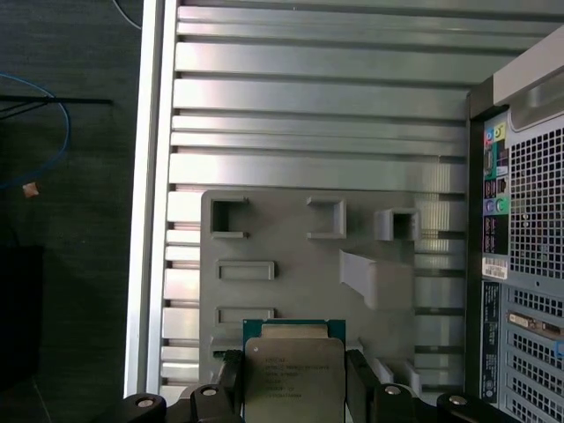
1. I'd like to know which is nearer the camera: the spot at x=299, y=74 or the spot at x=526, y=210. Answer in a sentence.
Checking the spot at x=299, y=74 against the spot at x=526, y=210, the one with less depth is the spot at x=526, y=210.
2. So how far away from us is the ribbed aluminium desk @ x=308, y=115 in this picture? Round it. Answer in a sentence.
Looking through the camera, the ribbed aluminium desk @ x=308, y=115 is about 14 in away.
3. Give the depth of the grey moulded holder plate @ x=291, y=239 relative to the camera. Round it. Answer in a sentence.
The grey moulded holder plate @ x=291, y=239 is at a depth of 14 in.
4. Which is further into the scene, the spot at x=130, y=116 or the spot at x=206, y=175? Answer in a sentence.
Of the spot at x=130, y=116 and the spot at x=206, y=175, the one sitting further away is the spot at x=130, y=116.
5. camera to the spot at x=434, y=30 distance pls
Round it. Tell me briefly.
The depth of the spot at x=434, y=30 is 15 in.
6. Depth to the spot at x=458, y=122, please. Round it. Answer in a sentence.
The spot at x=458, y=122 has a depth from the camera of 14 in.
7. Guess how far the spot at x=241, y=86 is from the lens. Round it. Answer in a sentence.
The camera sees the spot at x=241, y=86 at a depth of 14 in.
